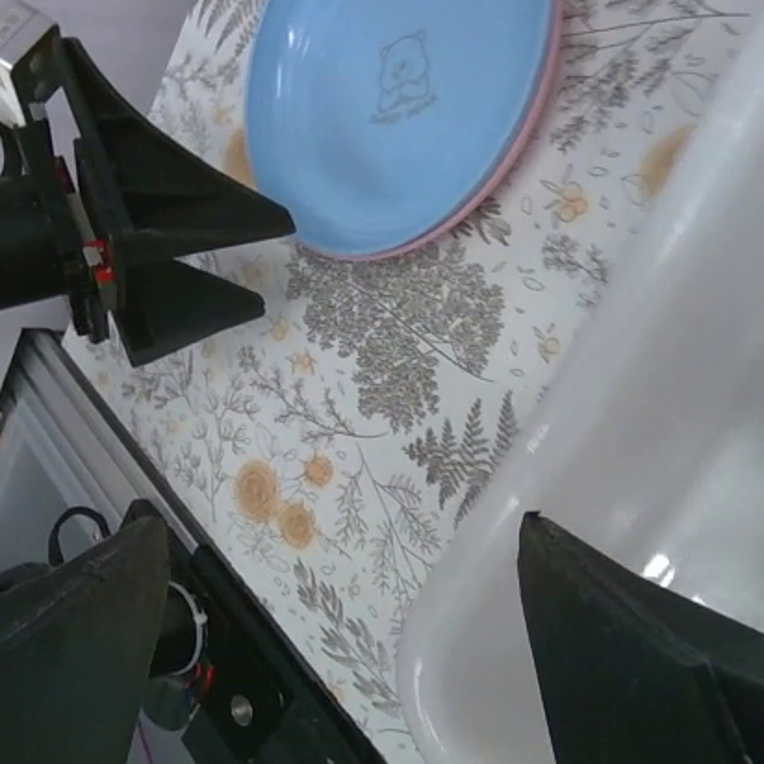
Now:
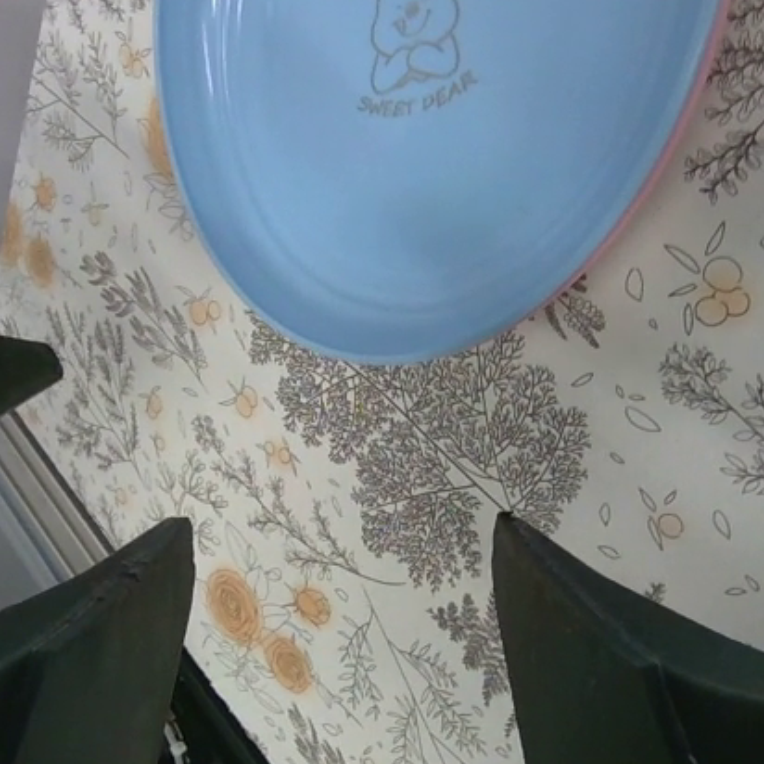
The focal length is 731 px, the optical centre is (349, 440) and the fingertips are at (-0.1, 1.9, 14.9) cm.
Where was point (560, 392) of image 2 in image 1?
[487, 277]
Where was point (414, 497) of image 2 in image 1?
[395, 368]
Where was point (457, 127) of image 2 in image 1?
[426, 124]
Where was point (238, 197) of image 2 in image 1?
[292, 180]
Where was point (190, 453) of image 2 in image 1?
[233, 377]
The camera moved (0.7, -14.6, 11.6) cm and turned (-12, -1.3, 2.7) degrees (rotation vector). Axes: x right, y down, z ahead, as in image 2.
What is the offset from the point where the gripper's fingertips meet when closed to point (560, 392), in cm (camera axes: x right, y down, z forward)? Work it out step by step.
Match in image 1: (487, 277)
Lens distortion: small
With the camera's turn undone = (487, 277) rotated by (12, 1.3, -2.7) degrees = (503, 97)
Shift in y = 97 − 392 = -295 px
Pixels from centre = 97 − 440 = -343 px
Depth = (focal length × move down − pixels from centre × move ahead) / shift = (731 × (-14.6) − (-343) × 11.6) / (-295) = (-10672.6 − (-3978.8)) / (-295) = -6693.8 / (-295) = 22.7 cm
Right of the camera = (x − centre x) × depth / focal length = (560 − 349) × 22.7 / 731 = 6.6 cm
Down from the camera = (y − centre y) × depth / focal length = (392 − 440) × 22.7 / 731 = -1.5 cm
Offset = (right, down, depth) − fingertips = (6.6, -1.5, 22.7) − (-0.1, 1.9, 14.9) = (6.7, -3.4, 7.8) cm
Between the fingers? no
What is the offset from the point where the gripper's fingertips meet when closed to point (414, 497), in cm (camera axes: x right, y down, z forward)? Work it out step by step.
Match in image 1: (395, 368)
Lens distortion: small
With the camera's turn undone = (395, 368) rotated by (12, 1.3, -2.7) degrees = (407, 205)
Shift in y = 205 − 497 = -292 px
Pixels from centre = 205 − 440 = -235 px
Depth = (focal length × move down − pixels from centre × move ahead) / shift = (731 × (-14.6) − (-235) × 11.6) / (-292) = (-10672.6 − (-2726)) / (-292) = -7946.6 / (-292) = 27.2 cm
Right of the camera = (x − centre x) × depth / focal length = (414 − 349) × 27.2 / 731 = 2.4 cm
Down from the camera = (y − centre y) × depth / focal length = (497 − 440) × 27.2 / 731 = 2.1 cm
Offset = (right, down, depth) − fingertips = (2.4, 2.1, 27.2) − (-0.1, 1.9, 14.9) = (2.5, 0.2, 12.3) cm
Between the fingers? no
